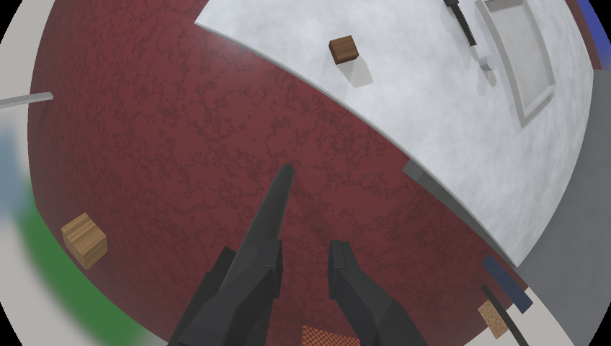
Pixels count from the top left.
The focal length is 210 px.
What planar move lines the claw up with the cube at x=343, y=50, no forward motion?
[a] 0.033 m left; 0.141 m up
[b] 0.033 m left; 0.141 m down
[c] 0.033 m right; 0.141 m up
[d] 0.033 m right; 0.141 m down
[c] 0.033 m right; 0.141 m up

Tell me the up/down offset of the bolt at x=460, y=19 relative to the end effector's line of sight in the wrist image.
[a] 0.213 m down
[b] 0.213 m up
[b] 0.213 m up

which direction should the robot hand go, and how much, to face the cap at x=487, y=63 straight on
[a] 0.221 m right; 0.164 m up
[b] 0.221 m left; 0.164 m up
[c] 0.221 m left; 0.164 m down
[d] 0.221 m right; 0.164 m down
[a] 0.221 m right; 0.164 m up

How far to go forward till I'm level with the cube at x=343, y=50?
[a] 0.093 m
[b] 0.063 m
[a] 0.093 m

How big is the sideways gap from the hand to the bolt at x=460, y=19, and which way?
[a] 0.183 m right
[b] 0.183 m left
[a] 0.183 m right

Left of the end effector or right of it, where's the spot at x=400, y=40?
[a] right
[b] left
[a] right

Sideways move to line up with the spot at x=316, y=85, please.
0.010 m right

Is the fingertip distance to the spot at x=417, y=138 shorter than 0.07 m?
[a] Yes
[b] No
[b] No

